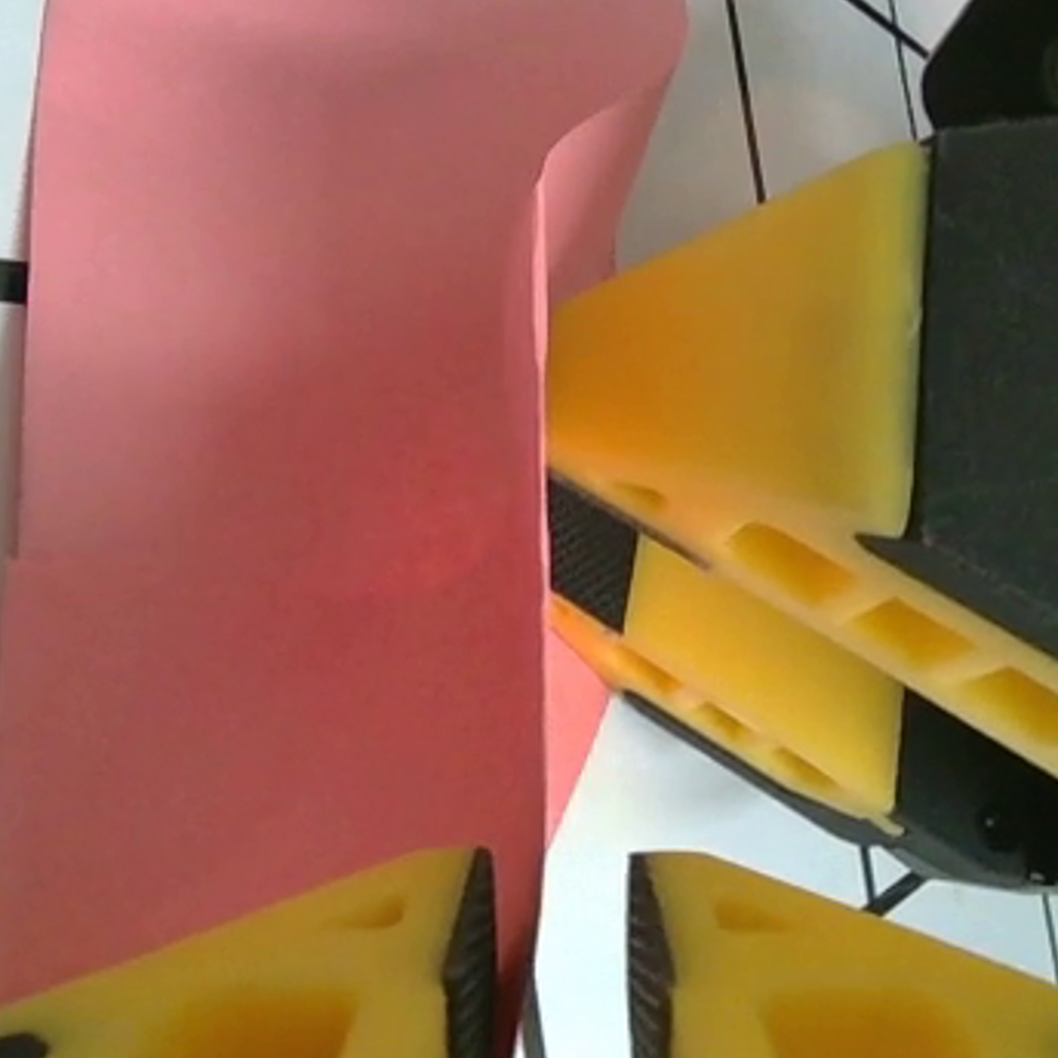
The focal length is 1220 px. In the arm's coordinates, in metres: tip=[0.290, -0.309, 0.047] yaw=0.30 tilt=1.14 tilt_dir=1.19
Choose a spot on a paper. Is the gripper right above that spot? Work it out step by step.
Paper: pixel (275, 684)
Where the gripper would land: (247, 897)
Offset right in the picture ≈ 0.001 m
Offset up in the picture ≈ 0.021 m
Picture right, in the arm's axes = (cos(yaw), sin(yaw)) = (cos(0.30), sin(0.30)) = (0.955, 0.296)
Picture up, in the arm's axes = (-sin(yaw), cos(yaw)) = (-0.296, 0.955)
Move = offset right × picture right + offset up × picture up = 0.001 × (0.955, 0.296) + 0.021 × (-0.296, 0.955) = (-0.005, 0.020) m
Target = tip + move = (0.290, -0.309) + (-0.005, 0.020) = (0.285, -0.289) m
Length of the move = √((-0.005)² + 0.020²) = 0.021 m
Lined up (within 0.02 m)? 0.021 ≥ 0.02, so no
